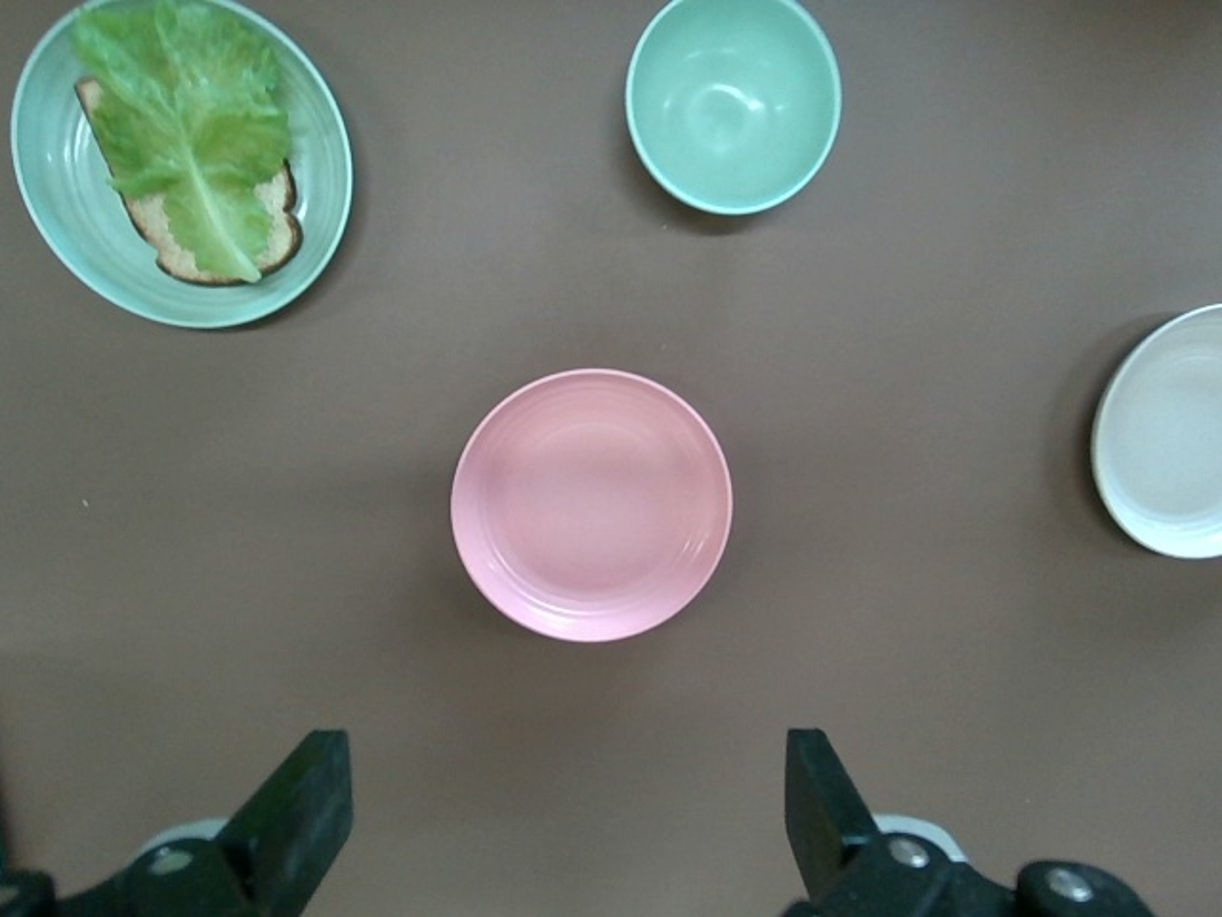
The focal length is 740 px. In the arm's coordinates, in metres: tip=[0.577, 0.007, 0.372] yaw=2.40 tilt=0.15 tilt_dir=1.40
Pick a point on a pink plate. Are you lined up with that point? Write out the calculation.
Pink plate: at (594, 505)
Going straight down, the gripper lands at: (558, 440)
Error right in the picture ≈ 0.025 m
Error up in the picture ≈ -0.049 m
Picture right, in the arm's axes = (cos(yaw), sin(yaw)) = (cos(2.40), sin(2.40)) = (-0.737, 0.675)
Picture up, in the arm's axes = (-sin(yaw), cos(yaw)) = (-0.675, -0.737)
Move = error right × picture right + error up × picture up = 0.025 × (-0.737, 0.675) + (-0.049) × (-0.675, -0.737) = (0.015, 0.053) m
New position = tip + move = (0.577, 0.007) + (0.015, 0.053) = (0.592, 0.060) m
Distance to move = √(0.015² + 0.053²) = 0.055 m
Lined up (within 0.02 m)? 0.055 ≥ 0.02, so no
